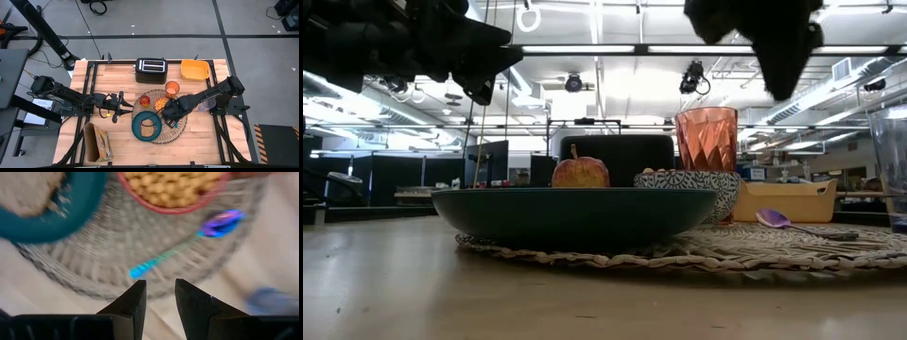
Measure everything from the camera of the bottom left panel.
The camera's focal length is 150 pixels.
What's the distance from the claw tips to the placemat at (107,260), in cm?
14 cm
